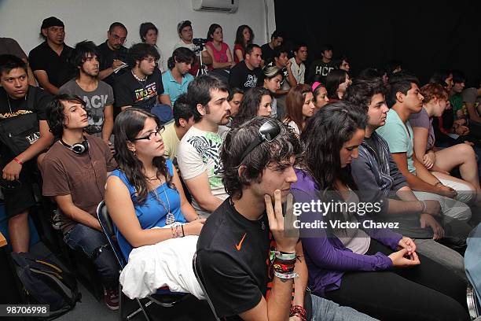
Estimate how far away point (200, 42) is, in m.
4.77
